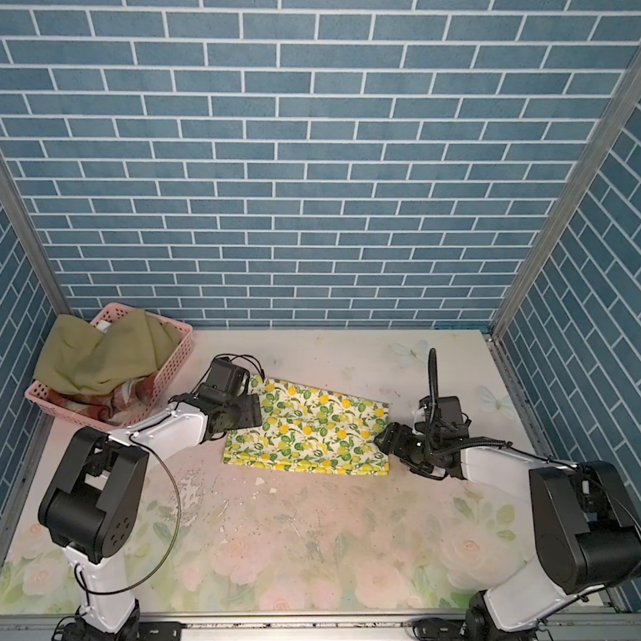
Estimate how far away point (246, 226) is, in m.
1.04
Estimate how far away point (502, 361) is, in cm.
124.1
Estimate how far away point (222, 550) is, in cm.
86.1
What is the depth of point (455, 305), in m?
1.22
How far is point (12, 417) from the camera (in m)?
0.99
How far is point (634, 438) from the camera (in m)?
0.81
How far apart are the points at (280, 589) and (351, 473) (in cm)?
27.9
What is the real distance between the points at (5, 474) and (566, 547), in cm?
100.9
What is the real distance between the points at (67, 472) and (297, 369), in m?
0.72
